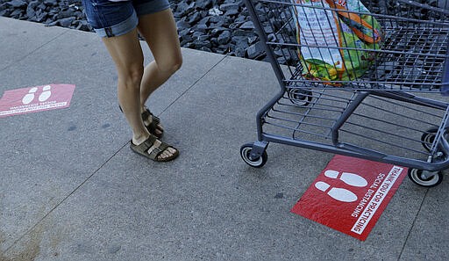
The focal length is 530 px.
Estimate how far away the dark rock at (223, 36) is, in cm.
515.2
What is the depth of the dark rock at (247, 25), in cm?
533.6
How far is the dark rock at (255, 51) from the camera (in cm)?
475.4
